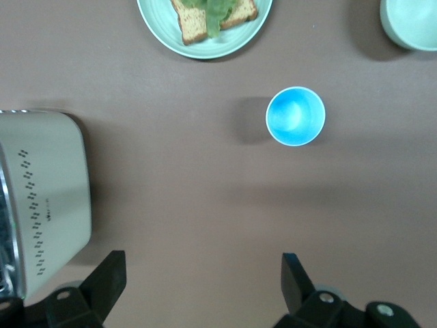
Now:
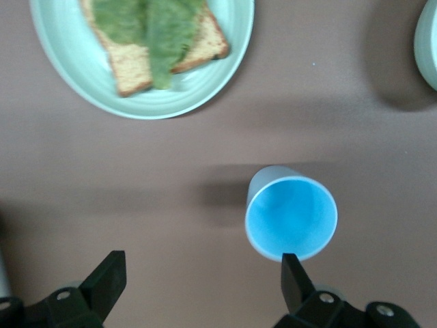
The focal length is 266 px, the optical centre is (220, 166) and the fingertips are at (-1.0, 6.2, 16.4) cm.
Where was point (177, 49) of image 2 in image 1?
[225, 10]
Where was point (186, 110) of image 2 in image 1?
[226, 53]
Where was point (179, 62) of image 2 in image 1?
[225, 20]
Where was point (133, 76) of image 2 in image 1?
[193, 29]
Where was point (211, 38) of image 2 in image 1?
[246, 5]
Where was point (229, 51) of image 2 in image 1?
[257, 15]
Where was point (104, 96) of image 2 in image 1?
[171, 43]
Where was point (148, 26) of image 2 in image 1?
out of view
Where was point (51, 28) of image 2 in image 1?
out of view
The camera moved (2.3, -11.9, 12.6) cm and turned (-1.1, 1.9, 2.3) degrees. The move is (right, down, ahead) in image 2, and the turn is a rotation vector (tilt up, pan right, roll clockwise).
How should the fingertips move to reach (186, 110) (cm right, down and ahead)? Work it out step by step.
In image 1: (226, 53)
Lens distortion: small
With the camera's turn undone = (226, 53) rotated by (1.1, -1.9, -2.3) degrees = (213, 47)
Shift in y = 47 - 110 = -63 px
Pixels from centre = 47 - 166 = -119 px
Depth = (focal length × move down - pixels from centre × move ahead) / shift = (266 × (-11.9) - (-119) × 12.6) / (-63) = (-3165.4 - (-1499.4)) / (-63) = -1666 / (-63) = 26.4 cm
Right of the camera = (x - centre x) × depth / focal length = (186 - 220) × 26.4 / 266 = -3.4 cm
Down from the camera = (y - centre y) × depth / focal length = (110 - 166) × 26.4 / 266 = -5.6 cm
Offset = (right, down, depth) - fingertips = (-3.4, -5.6, 26.4) - (-1.0, 6.2, 16.4) = (-2.4, -11.8, 10.0) cm
If I closed now, would that point be between the fingertips? no
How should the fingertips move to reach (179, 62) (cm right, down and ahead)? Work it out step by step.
In image 1: (225, 20)
Lens distortion: small
With the camera's turn undone = (225, 20) rotated by (1.1, -1.9, -2.3) degrees = (210, 13)
Shift in y = 13 - 62 = -49 px
Pixels from centre = 13 - 166 = -153 px
Depth = (focal length × move down - pixels from centre × move ahead) / shift = (266 × (-11.9) - (-153) × 12.6) / (-49) = (-3165.4 - (-1927.8)) / (-49) = -1237.6 / (-49) = 25.3 cm
Right of the camera = (x - centre x) × depth / focal length = (179 - 220) × 25.3 / 266 = -3.9 cm
Down from the camera = (y - centre y) × depth / focal length = (62 - 166) × 25.3 / 266 = -9.9 cm
Offset = (right, down, depth) - fingertips = (-3.9, -9.9, 25.3) - (-1.0, 6.2, 16.4) = (-2.9, -16.1, 8.9) cm
If I closed now, would that point be between the fingertips? no
